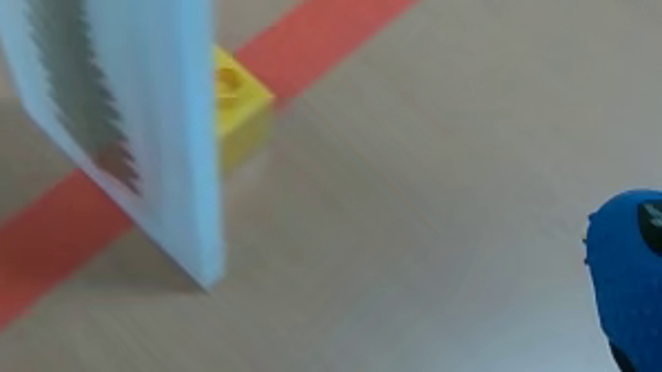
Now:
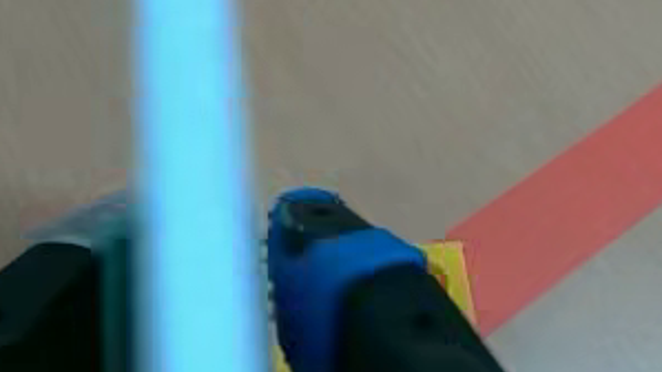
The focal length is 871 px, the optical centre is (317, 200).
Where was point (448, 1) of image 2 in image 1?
out of view
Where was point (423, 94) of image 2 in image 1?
out of view
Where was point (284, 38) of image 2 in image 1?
out of view
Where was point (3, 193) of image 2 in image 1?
out of view
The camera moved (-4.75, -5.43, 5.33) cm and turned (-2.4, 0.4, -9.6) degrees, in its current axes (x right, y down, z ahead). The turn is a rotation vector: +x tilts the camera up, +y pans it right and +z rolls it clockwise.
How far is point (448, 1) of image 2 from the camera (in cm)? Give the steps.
Match in image 1: out of view, so can't triangulate
Depth ≈ 19.3 cm
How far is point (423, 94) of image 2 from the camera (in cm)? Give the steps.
Match in image 1: out of view, so can't triangulate
Depth ≈ 18.3 cm
